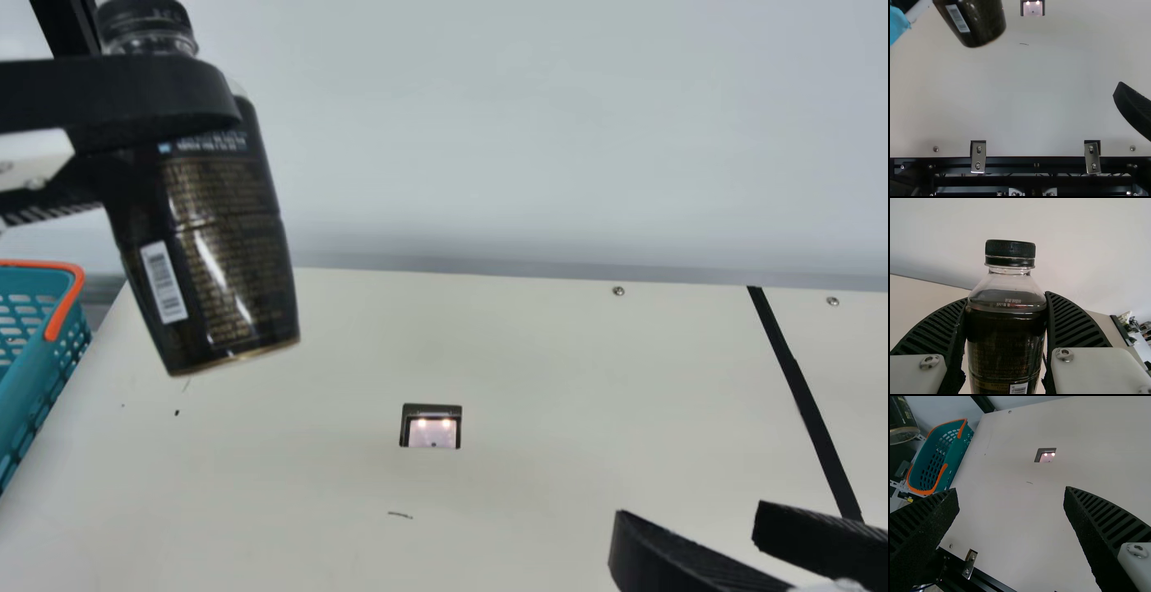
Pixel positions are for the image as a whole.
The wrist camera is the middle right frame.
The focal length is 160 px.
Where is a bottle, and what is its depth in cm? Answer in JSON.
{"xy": [1005, 353], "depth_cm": 9.9}
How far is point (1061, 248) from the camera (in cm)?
63.7
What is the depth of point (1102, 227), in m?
0.585
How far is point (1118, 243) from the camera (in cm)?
65.7
